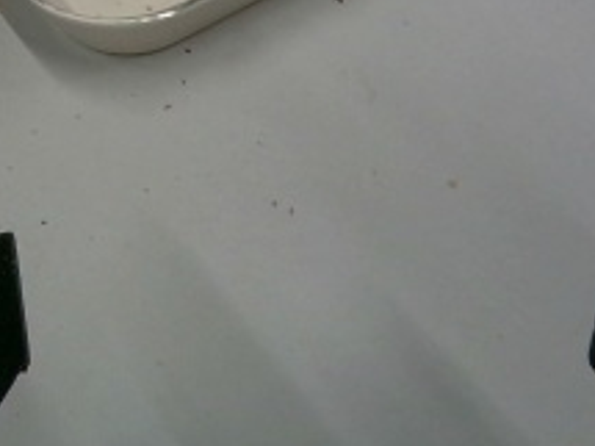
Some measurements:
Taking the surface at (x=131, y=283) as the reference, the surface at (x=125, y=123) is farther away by two centimetres.
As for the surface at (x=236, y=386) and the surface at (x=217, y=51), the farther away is the surface at (x=217, y=51).
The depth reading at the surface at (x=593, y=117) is seventeen centimetres.
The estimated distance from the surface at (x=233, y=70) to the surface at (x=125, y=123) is three centimetres.
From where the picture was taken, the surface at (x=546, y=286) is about fifteen centimetres away.
